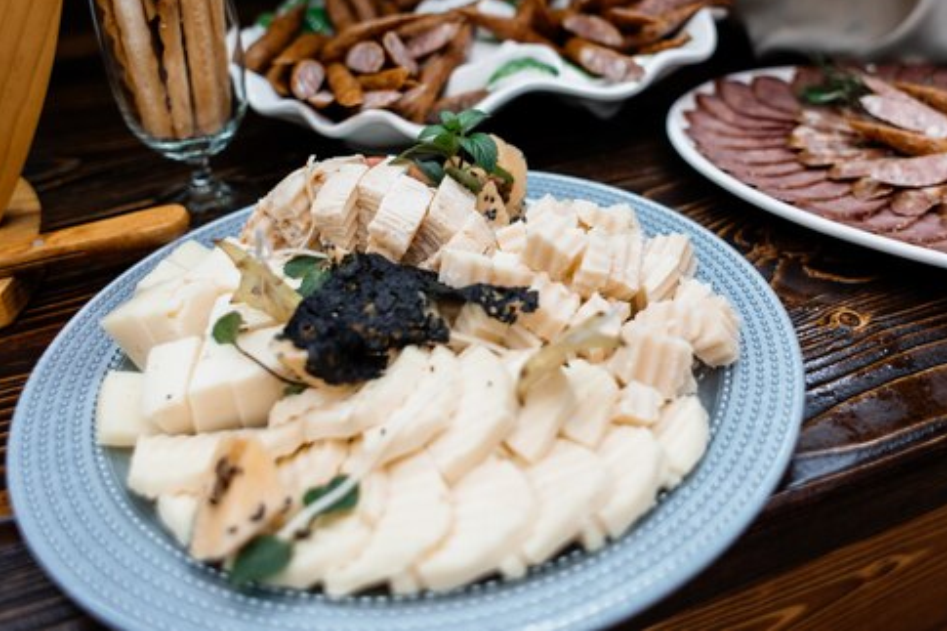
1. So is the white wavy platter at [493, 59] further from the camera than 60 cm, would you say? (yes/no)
yes
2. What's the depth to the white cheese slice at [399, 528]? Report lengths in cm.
It's roughly 49.3 cm from the lens.
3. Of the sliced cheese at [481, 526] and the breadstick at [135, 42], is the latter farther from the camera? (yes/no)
yes
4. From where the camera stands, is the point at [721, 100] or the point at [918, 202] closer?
The nearer one is the point at [918, 202].
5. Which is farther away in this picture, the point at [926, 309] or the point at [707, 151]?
I'd go with the point at [707, 151].
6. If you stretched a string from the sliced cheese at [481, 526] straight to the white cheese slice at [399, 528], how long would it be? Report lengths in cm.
Around 3.0 cm.
